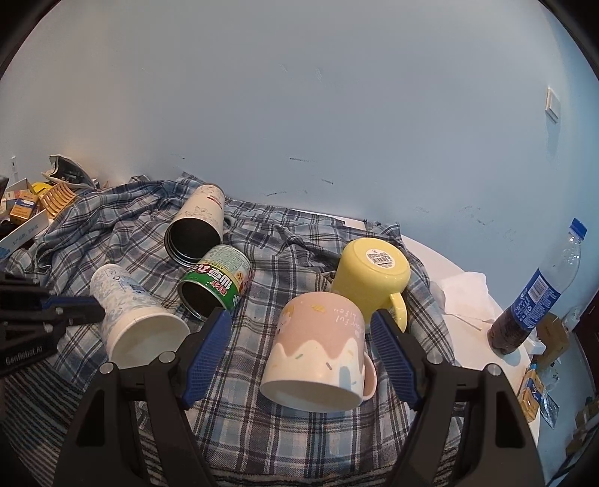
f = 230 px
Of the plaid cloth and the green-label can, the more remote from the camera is the green-label can.
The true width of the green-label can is 5.9 centimetres.
